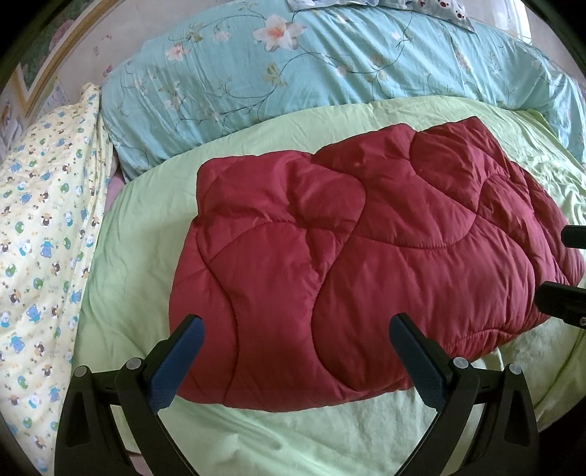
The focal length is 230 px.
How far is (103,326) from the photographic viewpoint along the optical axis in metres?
0.27

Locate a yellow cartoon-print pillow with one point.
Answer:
[40,238]

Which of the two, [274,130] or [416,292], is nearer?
[416,292]

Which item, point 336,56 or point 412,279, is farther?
point 336,56

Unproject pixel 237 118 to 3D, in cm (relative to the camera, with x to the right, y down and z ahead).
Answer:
(-16.4, -36.7, 58.5)

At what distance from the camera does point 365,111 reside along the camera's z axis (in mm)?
494

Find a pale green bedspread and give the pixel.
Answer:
(139,256)

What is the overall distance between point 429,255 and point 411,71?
540 millimetres

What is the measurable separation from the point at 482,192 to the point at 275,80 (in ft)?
1.76

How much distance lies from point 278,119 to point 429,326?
0.61 m

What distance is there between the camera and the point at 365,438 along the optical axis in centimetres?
17.0

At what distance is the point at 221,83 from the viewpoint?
497mm

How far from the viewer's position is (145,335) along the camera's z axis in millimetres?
260

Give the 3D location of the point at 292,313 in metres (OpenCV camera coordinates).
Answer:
(-0.002, 0.056, 0.187)

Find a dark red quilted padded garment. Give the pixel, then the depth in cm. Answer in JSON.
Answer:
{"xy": [366, 264], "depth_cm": 18.5}

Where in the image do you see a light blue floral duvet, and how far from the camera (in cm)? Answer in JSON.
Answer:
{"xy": [329, 73], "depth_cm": 45.7}

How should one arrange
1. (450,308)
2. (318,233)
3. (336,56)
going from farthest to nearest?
(336,56)
(318,233)
(450,308)

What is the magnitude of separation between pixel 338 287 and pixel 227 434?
0.689ft

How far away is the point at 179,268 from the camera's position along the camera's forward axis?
255 millimetres

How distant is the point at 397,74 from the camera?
0.42 metres

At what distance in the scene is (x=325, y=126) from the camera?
498 mm
